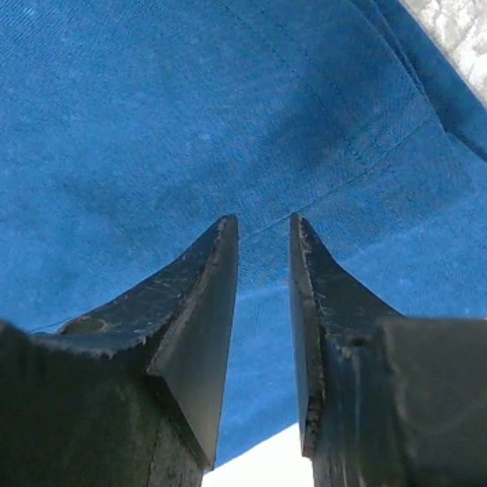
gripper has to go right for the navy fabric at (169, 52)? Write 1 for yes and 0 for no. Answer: 0
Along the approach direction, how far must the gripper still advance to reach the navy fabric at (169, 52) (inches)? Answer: 1.7 inches
